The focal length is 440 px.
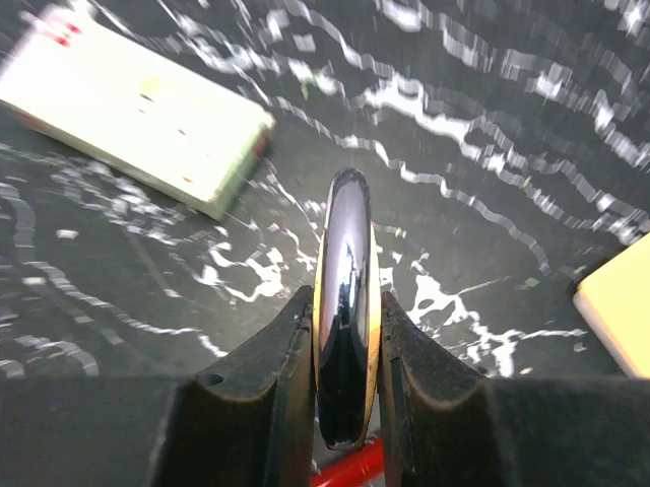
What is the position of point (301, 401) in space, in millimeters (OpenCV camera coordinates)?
(-5, 36, 100)

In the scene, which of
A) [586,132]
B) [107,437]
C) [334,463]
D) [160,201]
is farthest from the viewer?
[586,132]

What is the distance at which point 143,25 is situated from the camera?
0.847 feet

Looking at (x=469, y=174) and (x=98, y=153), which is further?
(x=469, y=174)

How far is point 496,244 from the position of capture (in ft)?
0.779

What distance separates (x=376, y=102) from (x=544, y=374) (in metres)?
0.176

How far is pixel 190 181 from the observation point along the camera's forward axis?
20.2 centimetres

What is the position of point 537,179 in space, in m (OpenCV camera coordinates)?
(0.125, -0.038, 0.248)

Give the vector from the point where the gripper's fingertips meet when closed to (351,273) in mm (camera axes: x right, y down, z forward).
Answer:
(-1, -12, -40)

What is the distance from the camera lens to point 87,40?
215 millimetres

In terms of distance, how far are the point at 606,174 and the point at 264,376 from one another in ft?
0.850

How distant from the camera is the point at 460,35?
269 millimetres

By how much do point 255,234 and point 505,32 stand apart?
0.203m

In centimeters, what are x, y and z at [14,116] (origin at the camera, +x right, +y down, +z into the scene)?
(-16.3, -6.7, 24.1)

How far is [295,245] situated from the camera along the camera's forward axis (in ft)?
0.759

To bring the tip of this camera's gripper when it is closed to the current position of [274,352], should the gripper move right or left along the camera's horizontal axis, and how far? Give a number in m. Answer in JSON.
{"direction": "left", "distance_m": 0.018}

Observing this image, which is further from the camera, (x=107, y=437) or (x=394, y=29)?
(x=394, y=29)

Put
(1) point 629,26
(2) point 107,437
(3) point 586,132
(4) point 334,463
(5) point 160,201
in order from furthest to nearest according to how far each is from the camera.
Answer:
(1) point 629,26, (3) point 586,132, (5) point 160,201, (4) point 334,463, (2) point 107,437

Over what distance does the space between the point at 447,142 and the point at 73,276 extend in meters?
0.210

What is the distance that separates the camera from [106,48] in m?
0.215

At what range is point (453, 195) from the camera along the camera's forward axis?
9.56 inches

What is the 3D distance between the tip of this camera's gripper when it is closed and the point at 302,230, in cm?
9.0

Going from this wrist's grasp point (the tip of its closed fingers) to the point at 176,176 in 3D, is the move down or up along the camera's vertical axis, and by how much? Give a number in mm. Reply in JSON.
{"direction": "up", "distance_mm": 49}

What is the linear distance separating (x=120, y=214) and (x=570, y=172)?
252 mm

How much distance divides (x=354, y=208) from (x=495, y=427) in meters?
0.083

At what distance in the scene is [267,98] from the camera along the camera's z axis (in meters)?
0.251

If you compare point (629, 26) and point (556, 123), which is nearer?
point (556, 123)
